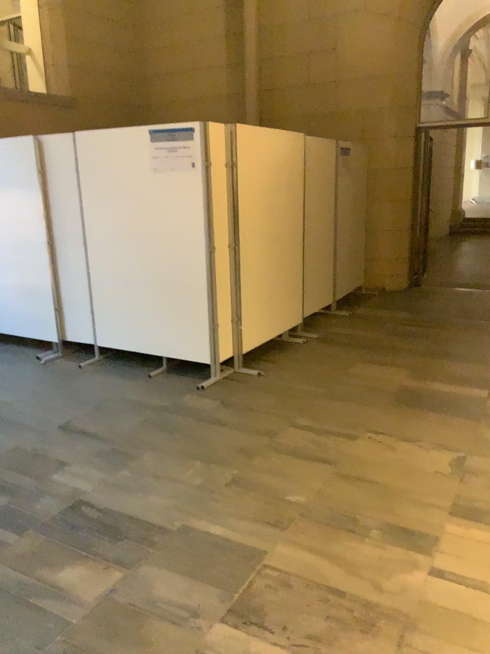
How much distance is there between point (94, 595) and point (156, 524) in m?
0.47

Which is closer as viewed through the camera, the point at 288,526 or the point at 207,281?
the point at 288,526

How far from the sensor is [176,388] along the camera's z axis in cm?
411

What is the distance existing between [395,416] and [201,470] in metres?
1.37

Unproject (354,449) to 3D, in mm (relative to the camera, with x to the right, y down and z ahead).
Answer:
(636, 744, 3109)

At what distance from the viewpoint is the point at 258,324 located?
15.4ft

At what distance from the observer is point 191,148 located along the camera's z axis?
12.8ft

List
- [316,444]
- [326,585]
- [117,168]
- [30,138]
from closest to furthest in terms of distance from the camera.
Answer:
[326,585] < [316,444] < [117,168] < [30,138]

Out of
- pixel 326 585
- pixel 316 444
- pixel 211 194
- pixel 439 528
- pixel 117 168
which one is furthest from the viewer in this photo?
pixel 117 168

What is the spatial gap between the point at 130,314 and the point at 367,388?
203 centimetres

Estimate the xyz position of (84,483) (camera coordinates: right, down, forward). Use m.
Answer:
(-0.84, 0.86, 2.84)

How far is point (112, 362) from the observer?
4680 mm

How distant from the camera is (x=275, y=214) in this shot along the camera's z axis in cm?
477

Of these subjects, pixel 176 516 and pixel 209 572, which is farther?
pixel 176 516

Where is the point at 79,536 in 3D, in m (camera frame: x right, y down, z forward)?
(-0.73, 0.96, 2.41)

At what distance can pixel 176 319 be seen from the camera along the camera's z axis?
434cm

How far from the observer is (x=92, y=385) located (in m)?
4.21

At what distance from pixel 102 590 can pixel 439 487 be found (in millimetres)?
1642

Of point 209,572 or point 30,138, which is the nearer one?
point 209,572

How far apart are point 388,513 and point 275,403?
1.41m

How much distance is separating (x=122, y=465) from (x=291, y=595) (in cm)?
133

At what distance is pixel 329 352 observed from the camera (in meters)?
4.81

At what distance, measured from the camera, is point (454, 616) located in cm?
191
